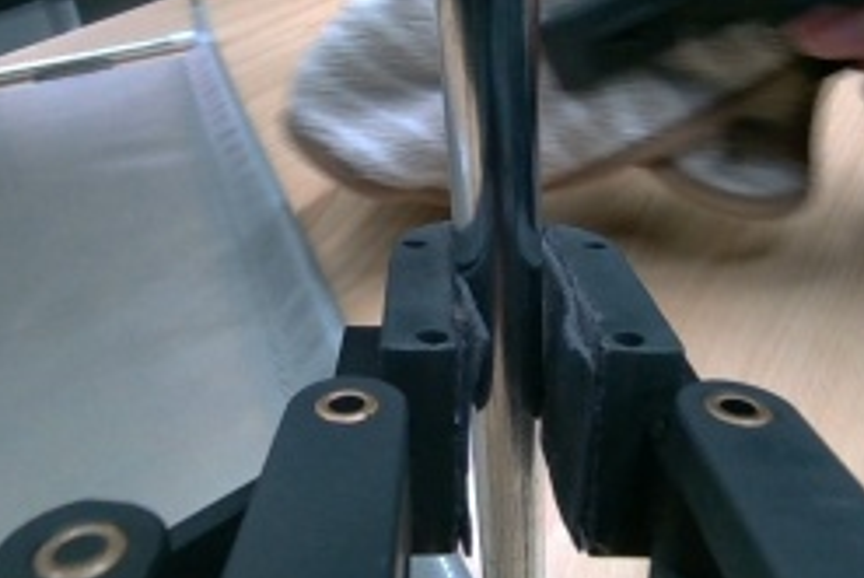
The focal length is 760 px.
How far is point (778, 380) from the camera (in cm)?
22.4
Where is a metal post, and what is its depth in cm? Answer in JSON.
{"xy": [487, 12], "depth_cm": 7.8}
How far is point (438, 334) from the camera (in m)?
0.08
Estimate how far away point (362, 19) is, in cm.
26.8
